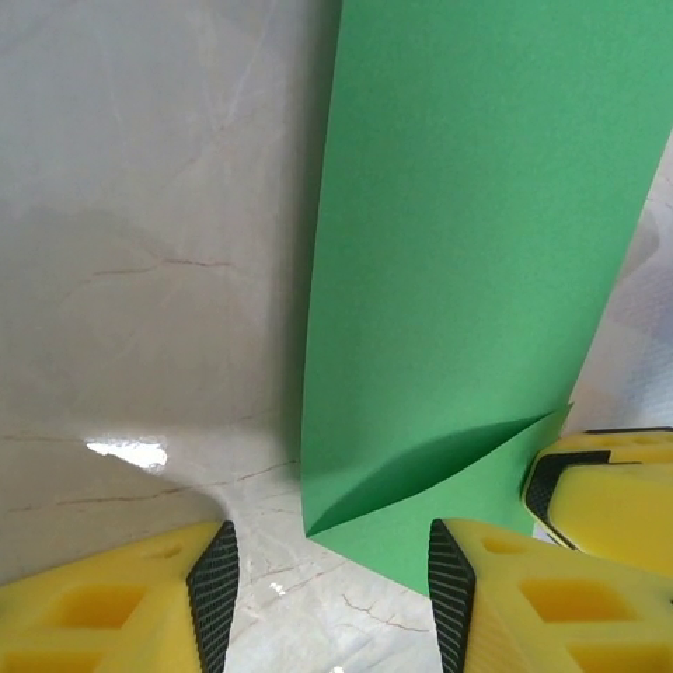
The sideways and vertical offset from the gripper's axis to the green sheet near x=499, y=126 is 2.8 cm to the right and 6.4 cm up.
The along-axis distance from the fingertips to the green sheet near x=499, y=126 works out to 2.9 cm.
